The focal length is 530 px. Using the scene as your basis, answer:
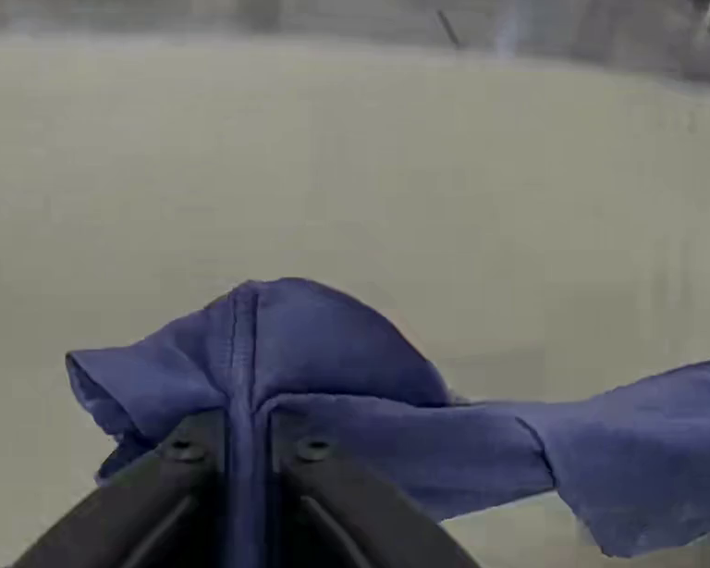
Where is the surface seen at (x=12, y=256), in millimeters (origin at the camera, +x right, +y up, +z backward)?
(-349, 18, -461)

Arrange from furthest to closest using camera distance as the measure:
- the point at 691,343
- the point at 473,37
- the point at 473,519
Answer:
the point at 473,37 → the point at 691,343 → the point at 473,519

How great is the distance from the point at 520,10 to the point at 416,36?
119.9 centimetres

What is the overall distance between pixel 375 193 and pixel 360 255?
10.8 centimetres

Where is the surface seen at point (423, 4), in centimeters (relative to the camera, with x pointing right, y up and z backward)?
(48.3, 168.2, -291.2)

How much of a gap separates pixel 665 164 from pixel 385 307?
23.04 inches

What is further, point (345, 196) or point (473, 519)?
point (345, 196)

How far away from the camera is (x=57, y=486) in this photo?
1.060 ft

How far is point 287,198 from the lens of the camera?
1.913 feet

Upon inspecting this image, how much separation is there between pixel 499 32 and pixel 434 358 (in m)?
2.74

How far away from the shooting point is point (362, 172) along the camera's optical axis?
0.64 m

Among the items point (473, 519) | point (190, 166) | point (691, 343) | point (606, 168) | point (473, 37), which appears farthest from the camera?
point (473, 37)

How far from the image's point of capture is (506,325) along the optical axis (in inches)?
19.37

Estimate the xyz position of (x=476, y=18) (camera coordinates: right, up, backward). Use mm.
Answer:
(774, 1513, -2799)

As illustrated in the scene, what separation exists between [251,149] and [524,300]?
0.38 meters

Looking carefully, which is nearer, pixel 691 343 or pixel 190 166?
pixel 691 343

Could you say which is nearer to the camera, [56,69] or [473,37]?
[56,69]

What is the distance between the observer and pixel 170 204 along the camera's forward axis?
0.55 m

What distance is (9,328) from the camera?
403mm

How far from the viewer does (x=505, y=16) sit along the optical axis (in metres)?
2.94

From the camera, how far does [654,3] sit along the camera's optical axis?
4221 mm

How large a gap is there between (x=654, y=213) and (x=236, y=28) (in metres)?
2.22

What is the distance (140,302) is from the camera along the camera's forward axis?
45.2 cm
